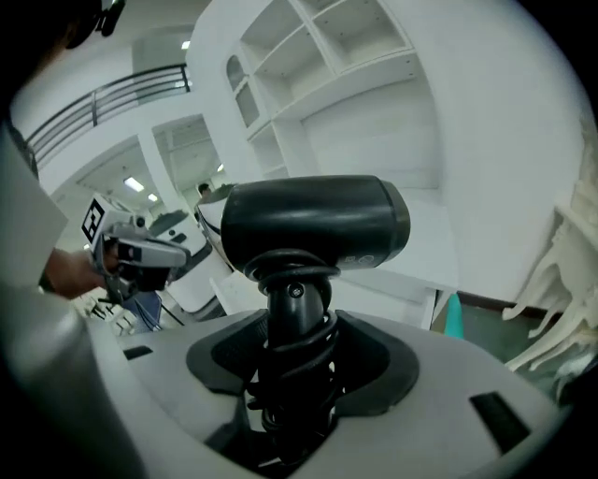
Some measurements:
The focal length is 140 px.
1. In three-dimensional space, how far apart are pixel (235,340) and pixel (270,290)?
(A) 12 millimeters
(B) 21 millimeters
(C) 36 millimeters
(C) 36 millimeters
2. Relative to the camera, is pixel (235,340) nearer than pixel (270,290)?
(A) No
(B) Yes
(B) Yes
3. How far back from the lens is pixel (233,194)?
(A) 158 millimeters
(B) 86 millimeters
(B) 86 millimeters
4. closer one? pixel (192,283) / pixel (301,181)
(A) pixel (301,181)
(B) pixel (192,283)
(A) pixel (301,181)
